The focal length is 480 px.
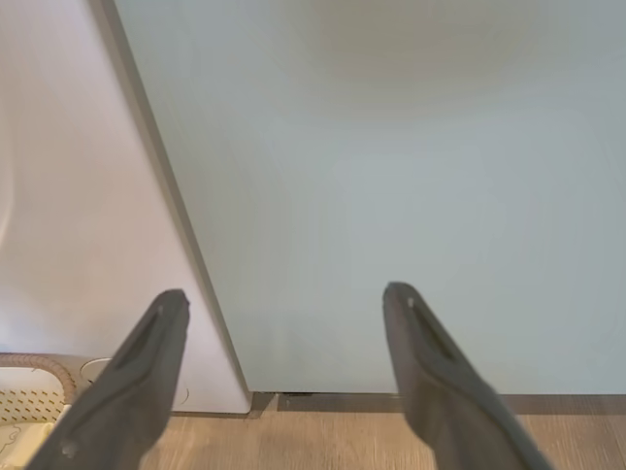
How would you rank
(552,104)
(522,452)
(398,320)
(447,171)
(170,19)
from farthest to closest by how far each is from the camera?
1. (447,171)
2. (552,104)
3. (170,19)
4. (398,320)
5. (522,452)

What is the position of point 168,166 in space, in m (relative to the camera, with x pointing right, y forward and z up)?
(-0.088, 0.287, 0.042)

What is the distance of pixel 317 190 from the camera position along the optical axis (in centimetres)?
28.5

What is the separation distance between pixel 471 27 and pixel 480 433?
197 millimetres

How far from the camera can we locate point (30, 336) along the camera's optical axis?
0.416 metres

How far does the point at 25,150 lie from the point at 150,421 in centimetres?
25.4

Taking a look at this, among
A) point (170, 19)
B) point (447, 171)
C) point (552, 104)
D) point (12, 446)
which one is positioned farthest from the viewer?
point (12, 446)

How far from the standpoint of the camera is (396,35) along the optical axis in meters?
0.220

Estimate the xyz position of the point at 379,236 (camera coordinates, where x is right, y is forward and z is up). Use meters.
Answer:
(0.043, 0.309, -0.001)

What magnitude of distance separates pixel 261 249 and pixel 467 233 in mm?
134

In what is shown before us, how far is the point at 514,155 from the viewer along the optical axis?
0.264 metres

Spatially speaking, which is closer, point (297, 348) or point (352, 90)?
point (352, 90)

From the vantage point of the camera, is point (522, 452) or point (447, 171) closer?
point (522, 452)

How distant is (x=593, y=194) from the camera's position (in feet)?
0.922

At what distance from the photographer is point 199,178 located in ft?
0.923

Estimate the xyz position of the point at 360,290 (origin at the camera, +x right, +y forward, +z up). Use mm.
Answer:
(34, 348, -41)

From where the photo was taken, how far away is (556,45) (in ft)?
0.729

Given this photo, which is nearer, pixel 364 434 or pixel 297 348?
pixel 297 348

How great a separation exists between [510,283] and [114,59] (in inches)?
11.27

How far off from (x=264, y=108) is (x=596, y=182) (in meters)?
0.191

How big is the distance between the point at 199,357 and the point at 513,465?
0.390 meters

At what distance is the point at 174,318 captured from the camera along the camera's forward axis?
3.53 inches

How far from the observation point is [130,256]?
1.093ft
